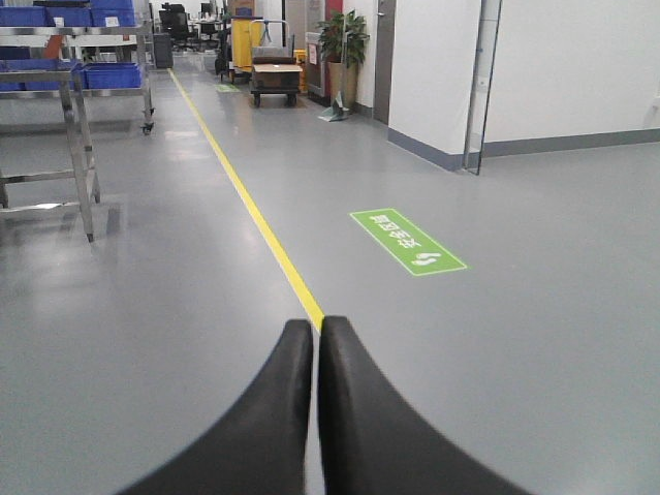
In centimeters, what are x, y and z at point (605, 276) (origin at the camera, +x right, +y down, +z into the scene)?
(115.6, 11.9, 219.3)

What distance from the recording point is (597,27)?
367.7 centimetres

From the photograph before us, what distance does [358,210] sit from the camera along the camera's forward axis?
2.814m

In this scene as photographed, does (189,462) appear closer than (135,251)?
Yes

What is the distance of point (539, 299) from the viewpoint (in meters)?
2.009

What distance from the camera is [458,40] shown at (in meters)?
3.307

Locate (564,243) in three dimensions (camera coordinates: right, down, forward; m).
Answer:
(1.122, -0.022, 2.489)

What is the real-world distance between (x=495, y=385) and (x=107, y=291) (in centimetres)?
142.2

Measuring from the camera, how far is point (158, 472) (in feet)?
0.203

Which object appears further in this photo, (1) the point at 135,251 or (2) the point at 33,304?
(1) the point at 135,251

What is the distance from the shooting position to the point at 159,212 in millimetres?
2738

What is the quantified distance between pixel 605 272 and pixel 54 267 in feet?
7.675

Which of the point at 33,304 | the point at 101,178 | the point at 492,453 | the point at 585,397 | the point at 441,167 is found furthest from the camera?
the point at 441,167

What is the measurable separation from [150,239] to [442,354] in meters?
1.484

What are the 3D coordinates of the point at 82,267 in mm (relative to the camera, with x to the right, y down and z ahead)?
(-1045, 82, 2153)

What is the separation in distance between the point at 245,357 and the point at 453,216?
5.128ft

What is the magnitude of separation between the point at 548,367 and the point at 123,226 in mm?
2004

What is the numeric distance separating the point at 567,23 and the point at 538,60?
31.4 cm

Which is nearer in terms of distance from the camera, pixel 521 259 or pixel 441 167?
pixel 521 259

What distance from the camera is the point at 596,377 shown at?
1.591 meters

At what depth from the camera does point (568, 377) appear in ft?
5.205

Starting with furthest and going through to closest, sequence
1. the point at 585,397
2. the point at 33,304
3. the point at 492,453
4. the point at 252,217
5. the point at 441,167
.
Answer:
the point at 441,167 > the point at 252,217 > the point at 33,304 > the point at 585,397 > the point at 492,453

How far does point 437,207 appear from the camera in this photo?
9.501 ft
